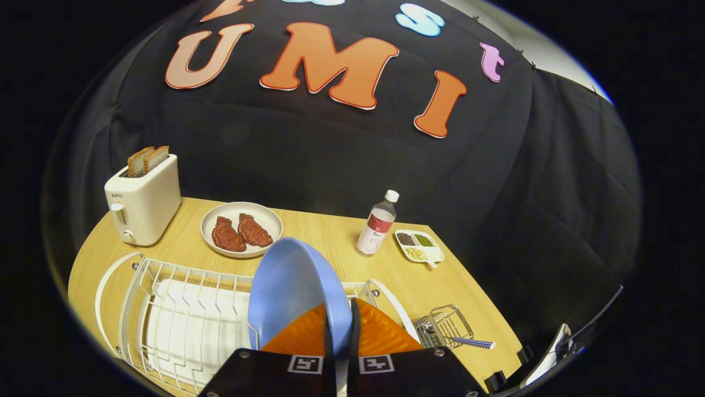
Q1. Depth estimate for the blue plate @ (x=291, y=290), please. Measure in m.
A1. That's 0.194 m.

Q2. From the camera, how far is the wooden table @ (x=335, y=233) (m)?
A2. Roughly 0.535 m from the viewpoint.

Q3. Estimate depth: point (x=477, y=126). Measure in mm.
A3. 657 mm from the camera.

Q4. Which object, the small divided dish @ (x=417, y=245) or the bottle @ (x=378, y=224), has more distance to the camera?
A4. The small divided dish, by depth.

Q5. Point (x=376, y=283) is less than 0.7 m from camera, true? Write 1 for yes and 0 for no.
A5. 1

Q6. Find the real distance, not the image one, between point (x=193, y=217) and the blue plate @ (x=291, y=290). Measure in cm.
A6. It comes to 37.5 cm.

